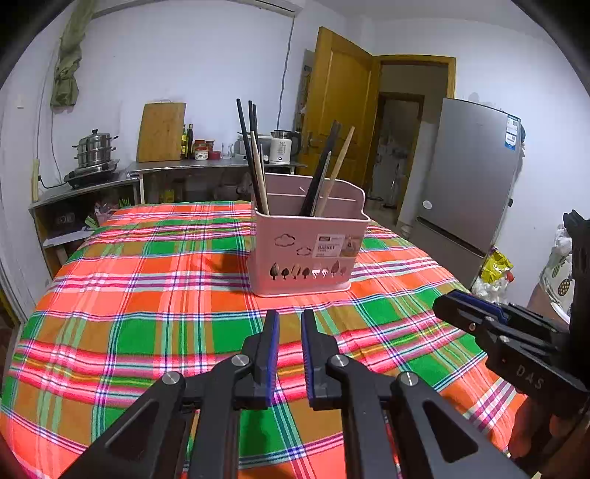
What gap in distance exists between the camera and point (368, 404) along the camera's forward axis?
2.19 inches

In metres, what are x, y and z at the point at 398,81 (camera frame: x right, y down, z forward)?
(1.559, -2.578, 2.295)

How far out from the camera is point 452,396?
164 millimetres

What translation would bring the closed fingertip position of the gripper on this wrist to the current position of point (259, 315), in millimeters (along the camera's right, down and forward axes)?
(-37, 33, 124)

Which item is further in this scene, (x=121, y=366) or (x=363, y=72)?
(x=363, y=72)

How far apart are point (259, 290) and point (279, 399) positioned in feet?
0.483

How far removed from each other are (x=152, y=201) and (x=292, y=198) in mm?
1441

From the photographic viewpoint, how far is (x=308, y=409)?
16.2 cm

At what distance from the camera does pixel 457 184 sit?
0.921 meters

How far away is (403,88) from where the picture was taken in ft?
7.474

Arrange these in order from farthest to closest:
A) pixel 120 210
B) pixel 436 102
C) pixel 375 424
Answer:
pixel 436 102 > pixel 120 210 > pixel 375 424

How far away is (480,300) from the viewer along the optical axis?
0.132 metres

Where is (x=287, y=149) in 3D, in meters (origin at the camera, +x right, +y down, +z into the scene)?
(-0.036, -0.724, 1.390)

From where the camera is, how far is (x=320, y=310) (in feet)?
0.911

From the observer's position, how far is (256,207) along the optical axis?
0.842 feet

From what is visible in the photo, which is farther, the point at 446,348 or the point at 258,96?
the point at 258,96

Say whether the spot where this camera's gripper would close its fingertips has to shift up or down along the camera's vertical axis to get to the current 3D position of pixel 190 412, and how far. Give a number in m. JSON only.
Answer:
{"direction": "down", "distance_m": 0.020}

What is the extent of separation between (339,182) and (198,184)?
1.444m

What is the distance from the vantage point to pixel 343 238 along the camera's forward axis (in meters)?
0.278

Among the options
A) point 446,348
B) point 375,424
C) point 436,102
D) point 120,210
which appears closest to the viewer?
point 375,424

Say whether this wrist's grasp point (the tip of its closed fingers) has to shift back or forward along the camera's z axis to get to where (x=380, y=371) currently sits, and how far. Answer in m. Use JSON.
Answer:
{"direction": "forward", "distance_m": 0.071}

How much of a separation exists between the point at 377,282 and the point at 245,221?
0.280 meters

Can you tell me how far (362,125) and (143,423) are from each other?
2.261 meters

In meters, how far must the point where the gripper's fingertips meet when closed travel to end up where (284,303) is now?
0.151

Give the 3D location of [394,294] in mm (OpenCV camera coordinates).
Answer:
(157, 56, 322)

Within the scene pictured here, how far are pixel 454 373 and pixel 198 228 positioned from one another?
1.543 ft

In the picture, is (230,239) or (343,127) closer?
(230,239)
